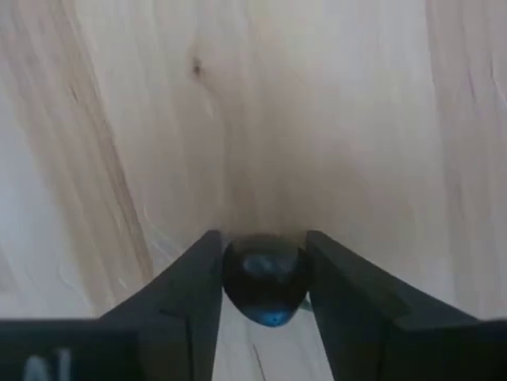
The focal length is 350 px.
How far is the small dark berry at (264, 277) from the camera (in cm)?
9.7
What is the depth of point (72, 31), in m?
0.099
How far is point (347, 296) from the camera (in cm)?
7.8
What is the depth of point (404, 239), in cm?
10.9
